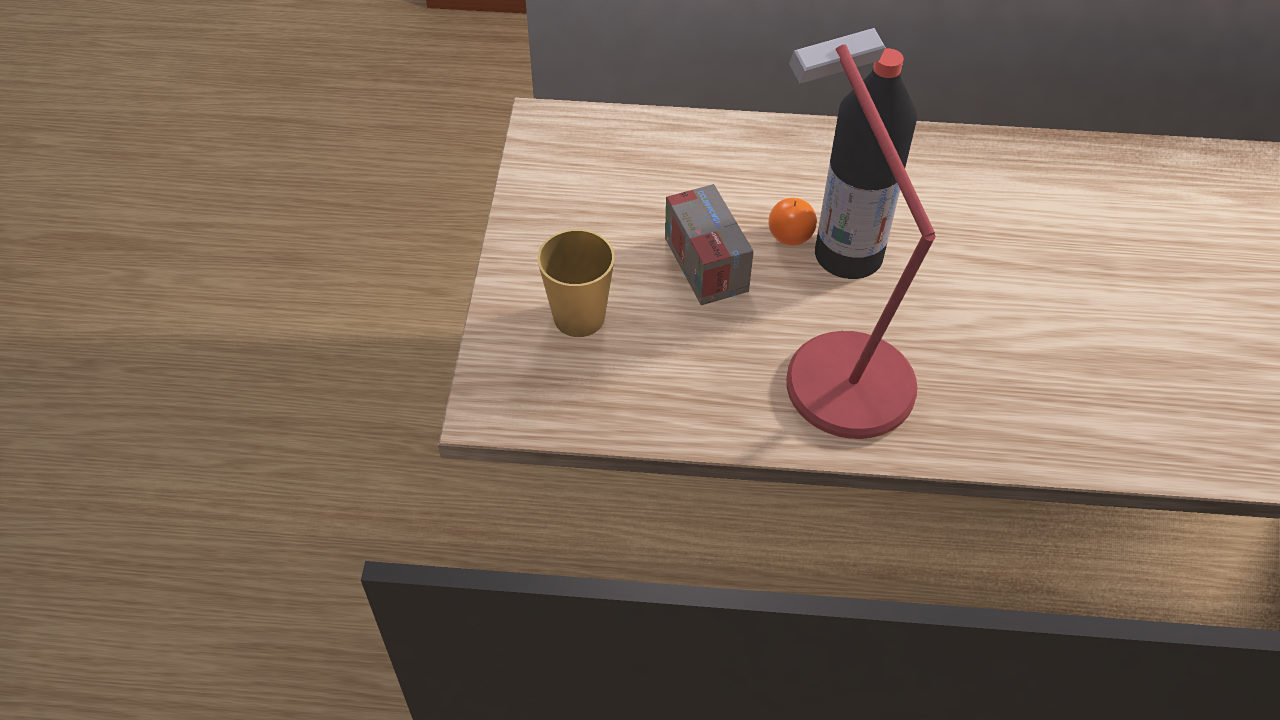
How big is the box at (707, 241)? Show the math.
Actual size ~ 14.3 cm
Endpoints: (681, 193), (736, 294)
Size in pixels = sqrt((736 - 681)**2 + (294 - 193)**2) = 115 px
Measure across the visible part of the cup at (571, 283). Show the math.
Actual size ~ 12.5 cm
Endpoints: (563, 332), (580, 229)
Size in pixels = sqrt((580 - 563)**2 + (332 - 229)**2) = 104 px
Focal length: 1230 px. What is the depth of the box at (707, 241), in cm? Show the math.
Distance = focal length * actual size / size in pixels = 1230 * 14.3 / 115 = 152.9 cm
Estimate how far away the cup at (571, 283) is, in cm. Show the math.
Distance = focal length * actual size / size in pixels = 1230 * 12.5 / 104 = 147.8 cm
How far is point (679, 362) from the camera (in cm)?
146.1
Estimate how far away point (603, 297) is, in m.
1.436
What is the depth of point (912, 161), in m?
1.674
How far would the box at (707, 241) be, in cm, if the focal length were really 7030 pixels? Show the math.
Distance = focal length * actual size / size in pixels = 7030 * 14.3 / 115 = 874.2 cm
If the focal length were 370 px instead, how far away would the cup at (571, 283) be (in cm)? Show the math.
Distance = focal length * actual size / size in pixels = 370 * 12.5 / 104 = 44.5 cm
